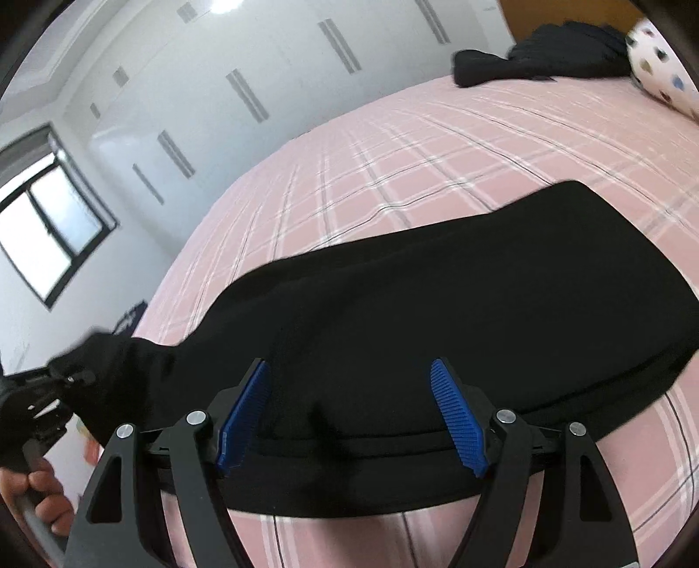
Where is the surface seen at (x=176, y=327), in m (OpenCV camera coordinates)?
(-0.239, 0.046, 0.320)

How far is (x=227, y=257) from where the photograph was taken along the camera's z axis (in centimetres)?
38.8

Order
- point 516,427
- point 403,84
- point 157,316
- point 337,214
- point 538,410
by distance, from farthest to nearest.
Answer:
point 403,84, point 157,316, point 337,214, point 538,410, point 516,427

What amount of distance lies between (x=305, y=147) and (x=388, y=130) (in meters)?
0.352

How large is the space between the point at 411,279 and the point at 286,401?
11.3 cm

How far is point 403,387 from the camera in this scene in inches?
5.35

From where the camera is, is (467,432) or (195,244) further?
(195,244)

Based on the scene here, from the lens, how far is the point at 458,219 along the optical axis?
20.1cm

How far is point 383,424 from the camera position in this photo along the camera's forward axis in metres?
0.127

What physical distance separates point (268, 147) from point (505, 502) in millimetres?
1994

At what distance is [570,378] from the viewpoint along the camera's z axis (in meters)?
0.097

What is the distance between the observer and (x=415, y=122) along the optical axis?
43.4 cm

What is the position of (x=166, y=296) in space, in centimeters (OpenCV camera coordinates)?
(-35.4, 0.4, 44.2)

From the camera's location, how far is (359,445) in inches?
4.89

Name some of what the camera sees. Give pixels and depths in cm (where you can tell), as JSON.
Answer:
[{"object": "bed", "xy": [437, 144], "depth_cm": 31.8}, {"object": "pillow", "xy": [659, 65]}]

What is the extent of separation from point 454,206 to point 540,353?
0.150m

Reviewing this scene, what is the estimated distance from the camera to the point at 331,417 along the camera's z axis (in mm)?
139

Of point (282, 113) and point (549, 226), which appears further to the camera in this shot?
point (282, 113)
